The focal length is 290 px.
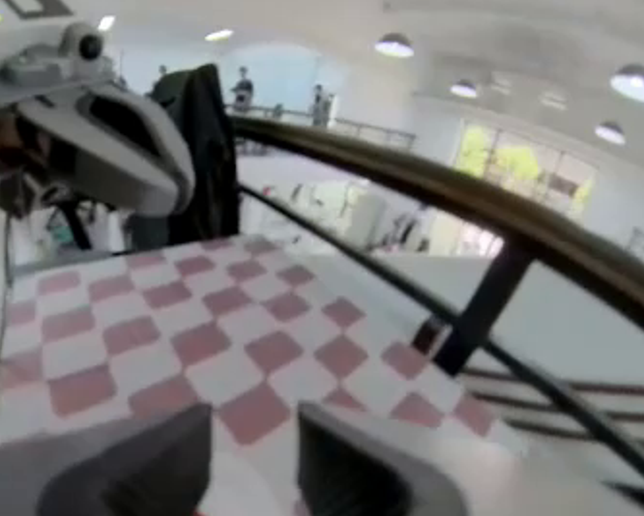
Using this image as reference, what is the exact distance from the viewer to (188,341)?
0.390 m

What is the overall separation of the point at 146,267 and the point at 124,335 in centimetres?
19.6

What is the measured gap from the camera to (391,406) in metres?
0.388

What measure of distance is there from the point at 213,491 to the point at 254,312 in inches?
11.69

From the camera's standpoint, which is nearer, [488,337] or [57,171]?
[57,171]

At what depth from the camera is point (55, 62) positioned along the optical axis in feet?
0.361

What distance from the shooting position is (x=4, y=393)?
0.202 m

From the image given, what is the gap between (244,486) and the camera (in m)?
0.245

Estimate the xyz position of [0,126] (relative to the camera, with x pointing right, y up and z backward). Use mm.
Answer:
(-176, 80, -95)

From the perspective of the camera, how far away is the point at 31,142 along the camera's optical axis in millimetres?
103

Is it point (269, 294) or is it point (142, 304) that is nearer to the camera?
point (142, 304)

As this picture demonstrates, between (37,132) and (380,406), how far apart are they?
45.6 cm

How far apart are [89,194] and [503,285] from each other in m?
0.545

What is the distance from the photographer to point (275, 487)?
0.254 meters

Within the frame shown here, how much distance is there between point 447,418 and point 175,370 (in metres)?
0.392

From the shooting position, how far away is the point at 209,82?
2.108ft

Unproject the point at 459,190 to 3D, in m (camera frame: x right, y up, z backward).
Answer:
(0.228, 0.110, -0.476)

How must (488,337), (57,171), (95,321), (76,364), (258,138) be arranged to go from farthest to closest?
(258,138)
(488,337)
(95,321)
(76,364)
(57,171)

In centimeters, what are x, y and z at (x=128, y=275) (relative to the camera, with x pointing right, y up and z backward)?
(-36.9, -3.3, -47.9)

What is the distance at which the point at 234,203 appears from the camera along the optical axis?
85.0 centimetres

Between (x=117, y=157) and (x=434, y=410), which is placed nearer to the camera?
(x=117, y=157)

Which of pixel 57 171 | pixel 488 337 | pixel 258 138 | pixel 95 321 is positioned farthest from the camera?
pixel 258 138

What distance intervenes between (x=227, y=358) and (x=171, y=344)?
86 mm
